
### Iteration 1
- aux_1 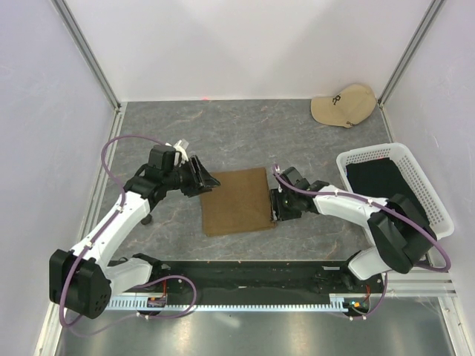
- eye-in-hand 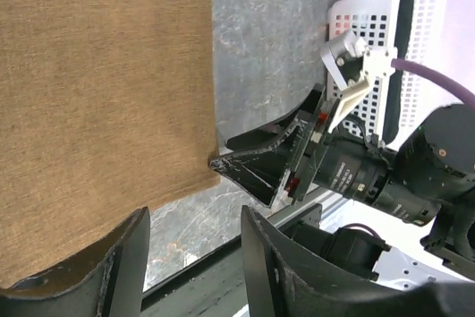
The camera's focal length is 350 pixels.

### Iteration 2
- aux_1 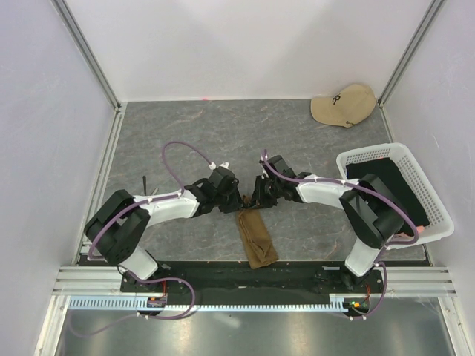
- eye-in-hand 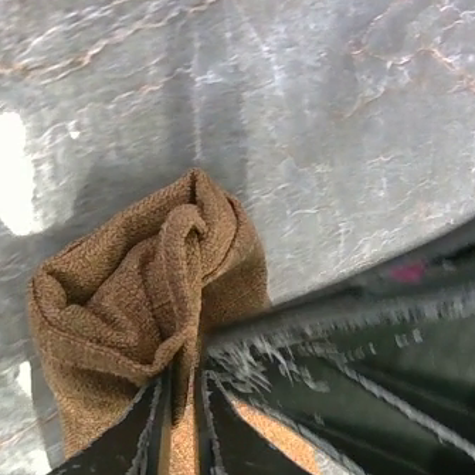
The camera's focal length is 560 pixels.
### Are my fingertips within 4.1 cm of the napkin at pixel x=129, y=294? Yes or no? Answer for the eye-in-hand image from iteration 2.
yes

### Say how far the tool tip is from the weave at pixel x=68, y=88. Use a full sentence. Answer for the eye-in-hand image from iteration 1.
From the fingertips, the distance to the weave at pixel x=68, y=88 comes to 16.6 cm.

